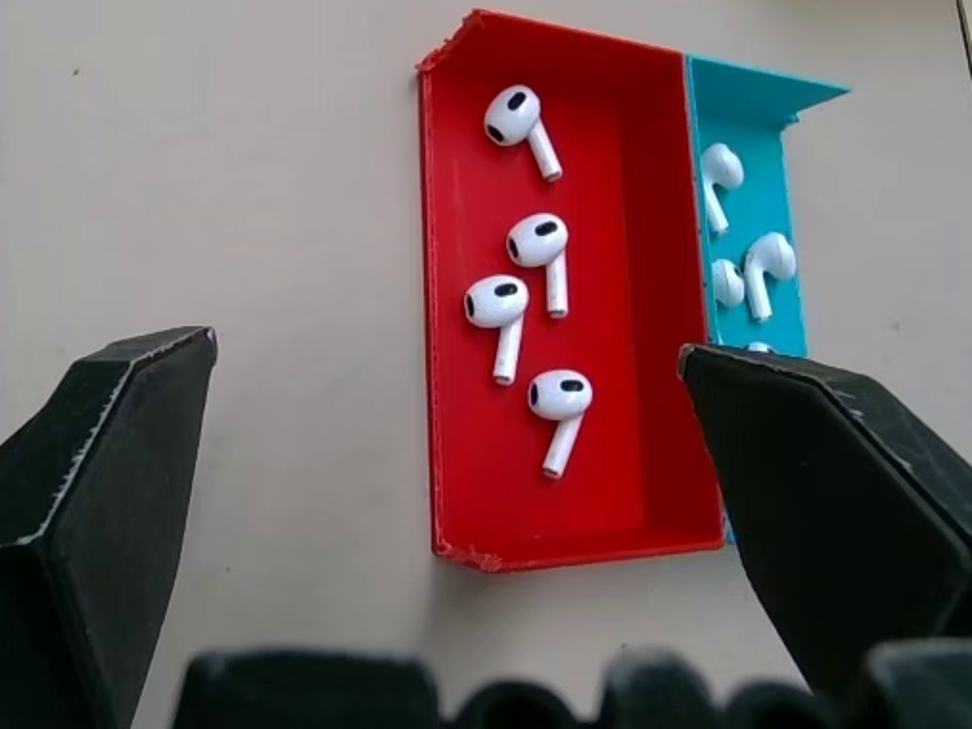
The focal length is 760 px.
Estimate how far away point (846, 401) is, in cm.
7.0
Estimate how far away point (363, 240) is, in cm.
21.6
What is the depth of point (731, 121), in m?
0.269
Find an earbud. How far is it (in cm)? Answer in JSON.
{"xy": [512, 116], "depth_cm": 22.4}
